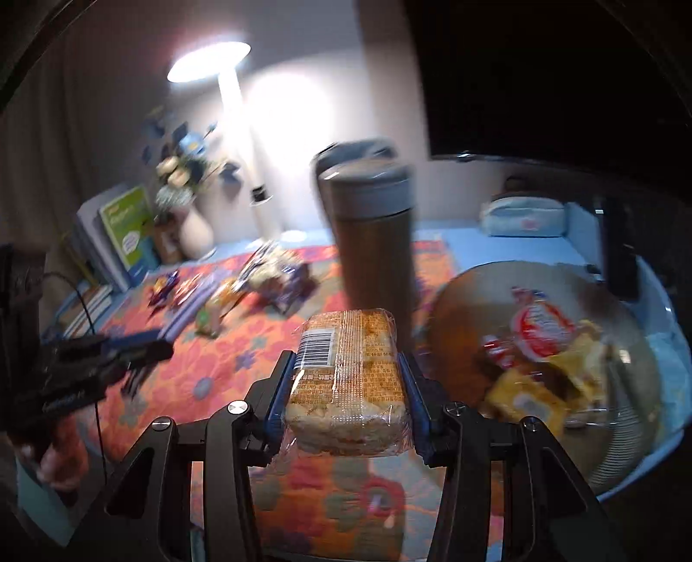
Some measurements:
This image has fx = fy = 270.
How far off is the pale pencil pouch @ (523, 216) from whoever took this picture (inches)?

approx. 16.5 inches

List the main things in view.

A gripper holding a packaged snack, a tall lidded tumbler, a lit lamp, a vase of flowers, books, a round dish of wrapped items, more small packets, a pale pouch and a dark screen are in view.

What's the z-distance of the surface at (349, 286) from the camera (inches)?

approx. 8.8 inches

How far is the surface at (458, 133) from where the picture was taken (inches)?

approx. 13.8 inches

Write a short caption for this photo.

A gripper holds a wrapped snack above a desk with a colorful floral cloth.

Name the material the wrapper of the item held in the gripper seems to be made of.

Clear plastic

